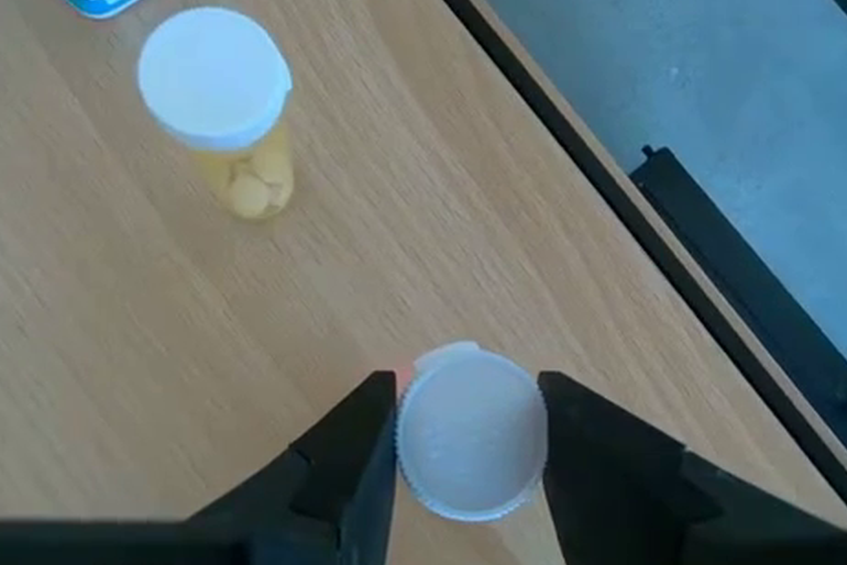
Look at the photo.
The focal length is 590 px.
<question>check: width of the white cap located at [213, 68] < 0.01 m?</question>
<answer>Nope.</answer>
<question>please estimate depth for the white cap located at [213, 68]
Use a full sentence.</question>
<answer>From the look of it, the white cap located at [213, 68] is 0.104 m from the camera.</answer>
